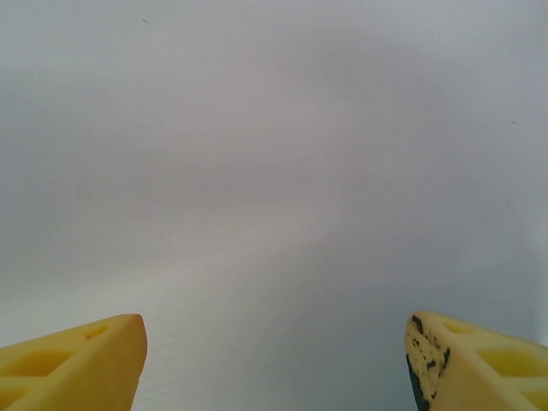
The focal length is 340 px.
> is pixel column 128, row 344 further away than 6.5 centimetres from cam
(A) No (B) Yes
B
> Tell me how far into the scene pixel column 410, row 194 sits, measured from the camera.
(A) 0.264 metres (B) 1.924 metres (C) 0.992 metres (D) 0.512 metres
A
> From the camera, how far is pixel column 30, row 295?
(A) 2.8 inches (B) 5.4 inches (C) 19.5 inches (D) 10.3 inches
B
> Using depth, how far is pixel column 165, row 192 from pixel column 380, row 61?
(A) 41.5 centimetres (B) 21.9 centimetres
B
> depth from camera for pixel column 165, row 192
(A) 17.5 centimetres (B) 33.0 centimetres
A
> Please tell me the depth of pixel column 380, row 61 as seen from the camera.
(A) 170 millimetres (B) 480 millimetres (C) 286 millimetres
C
